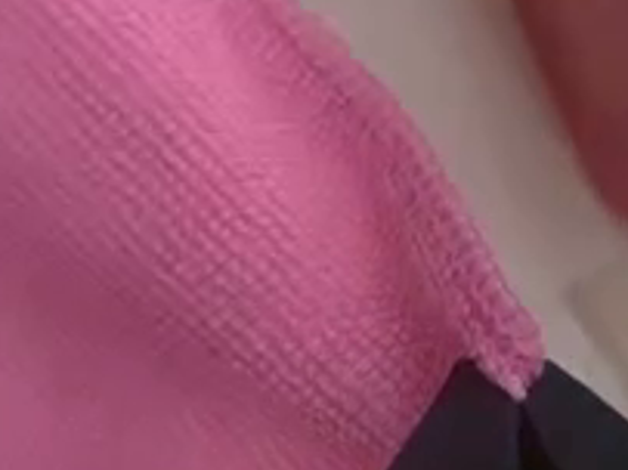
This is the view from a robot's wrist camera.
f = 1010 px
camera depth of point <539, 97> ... 8.7 inches
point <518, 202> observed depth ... 8.3 inches
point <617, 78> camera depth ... 7.9 inches
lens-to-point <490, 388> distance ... 3.7 inches
